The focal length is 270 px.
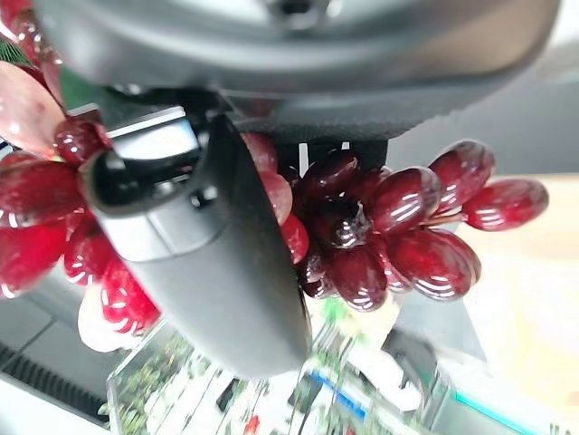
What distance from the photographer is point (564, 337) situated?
1.519 feet

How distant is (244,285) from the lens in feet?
0.193

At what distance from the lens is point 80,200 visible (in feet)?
0.333

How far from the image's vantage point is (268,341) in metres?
0.070

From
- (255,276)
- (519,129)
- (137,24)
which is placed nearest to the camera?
(137,24)

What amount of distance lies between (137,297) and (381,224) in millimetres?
94

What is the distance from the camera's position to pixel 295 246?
0.108m

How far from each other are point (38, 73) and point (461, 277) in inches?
6.87

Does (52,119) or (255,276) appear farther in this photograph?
(52,119)

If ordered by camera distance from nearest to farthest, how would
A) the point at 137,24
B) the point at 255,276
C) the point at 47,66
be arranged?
the point at 137,24 → the point at 255,276 → the point at 47,66

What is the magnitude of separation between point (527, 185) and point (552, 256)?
23.5 cm

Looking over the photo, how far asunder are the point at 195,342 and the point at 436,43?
3.02 inches

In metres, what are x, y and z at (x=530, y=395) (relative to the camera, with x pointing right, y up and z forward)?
(0.429, -0.300, 0.462)

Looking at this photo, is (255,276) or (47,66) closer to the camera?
(255,276)

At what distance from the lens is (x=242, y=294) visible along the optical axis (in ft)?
0.195

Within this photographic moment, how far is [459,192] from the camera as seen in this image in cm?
10.2

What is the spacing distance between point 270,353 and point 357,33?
0.236 ft

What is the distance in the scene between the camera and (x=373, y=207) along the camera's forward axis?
0.347 ft

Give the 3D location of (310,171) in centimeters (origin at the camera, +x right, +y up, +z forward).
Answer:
(1.1, 2.5, 12.5)

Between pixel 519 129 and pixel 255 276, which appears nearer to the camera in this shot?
pixel 255 276

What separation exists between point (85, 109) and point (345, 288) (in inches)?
4.02

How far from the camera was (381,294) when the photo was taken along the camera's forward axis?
0.355 ft

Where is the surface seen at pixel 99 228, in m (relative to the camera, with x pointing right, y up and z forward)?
(-0.070, -0.002, 0.102)
